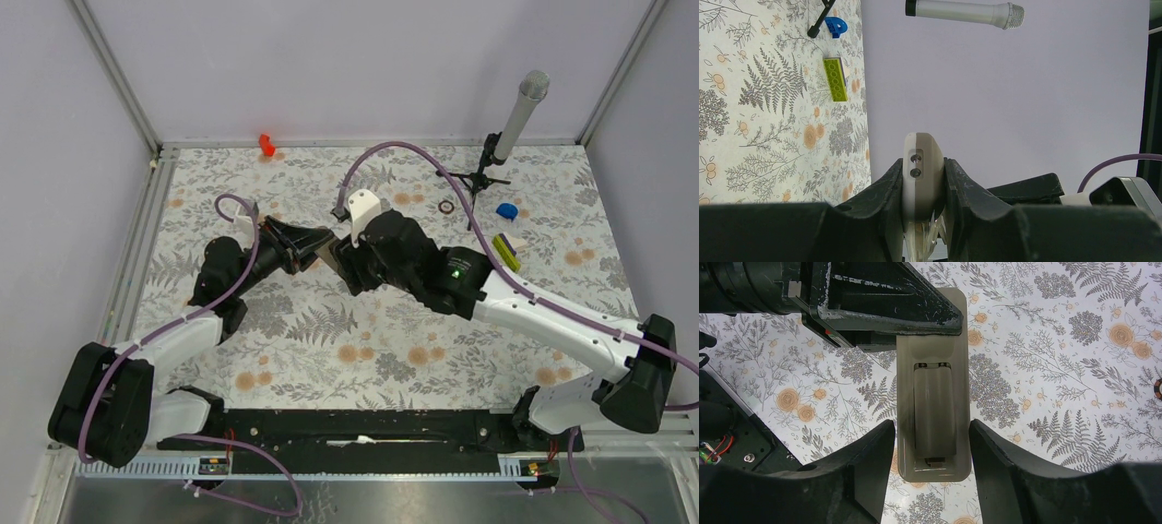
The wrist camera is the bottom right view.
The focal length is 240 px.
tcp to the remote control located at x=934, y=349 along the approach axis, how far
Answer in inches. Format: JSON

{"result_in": 1.5}

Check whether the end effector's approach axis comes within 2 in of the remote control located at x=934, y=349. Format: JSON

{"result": true}

